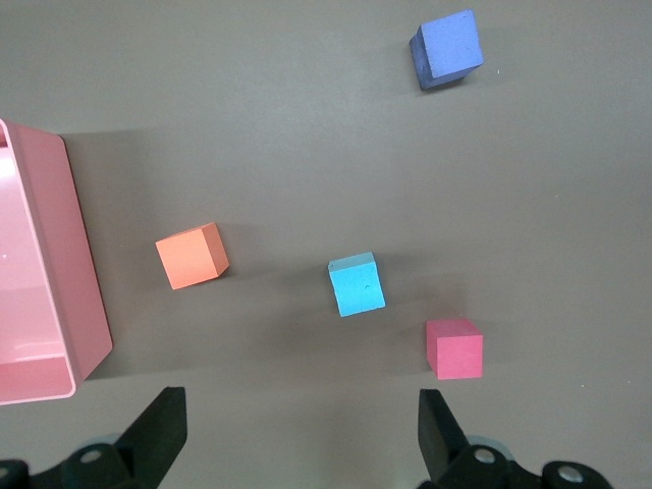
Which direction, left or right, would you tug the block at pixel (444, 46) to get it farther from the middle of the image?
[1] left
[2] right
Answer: [2]
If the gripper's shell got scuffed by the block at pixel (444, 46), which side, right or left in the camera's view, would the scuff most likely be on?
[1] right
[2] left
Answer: [1]
